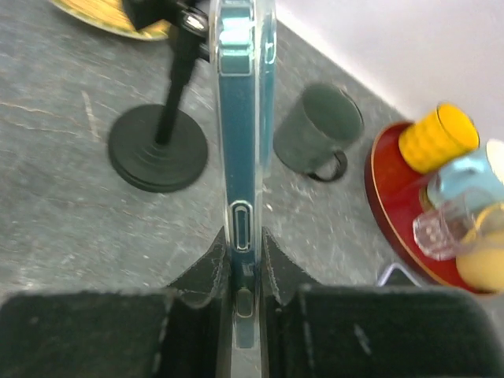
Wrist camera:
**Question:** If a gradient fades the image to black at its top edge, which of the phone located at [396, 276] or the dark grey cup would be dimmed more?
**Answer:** the dark grey cup

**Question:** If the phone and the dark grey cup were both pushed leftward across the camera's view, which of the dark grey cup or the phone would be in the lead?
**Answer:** the dark grey cup

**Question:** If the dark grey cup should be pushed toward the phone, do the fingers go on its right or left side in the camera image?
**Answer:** left

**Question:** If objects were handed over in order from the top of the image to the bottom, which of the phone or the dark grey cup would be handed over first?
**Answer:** the dark grey cup

